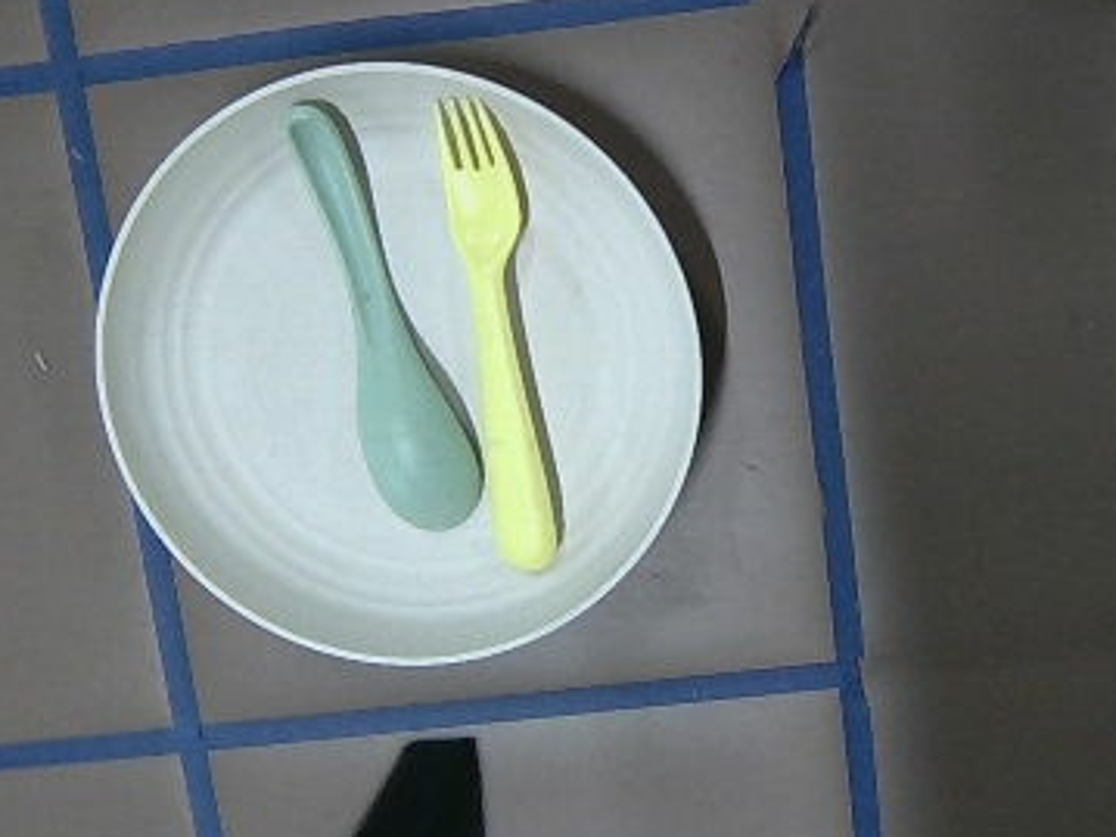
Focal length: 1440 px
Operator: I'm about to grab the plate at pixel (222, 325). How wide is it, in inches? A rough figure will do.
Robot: 8 inches.
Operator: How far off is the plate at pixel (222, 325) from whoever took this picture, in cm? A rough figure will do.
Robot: 49 centimeters.
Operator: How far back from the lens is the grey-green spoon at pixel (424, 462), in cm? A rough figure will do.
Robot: 49 centimeters.
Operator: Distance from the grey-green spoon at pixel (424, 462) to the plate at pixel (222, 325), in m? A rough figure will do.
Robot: 0.08 meters.
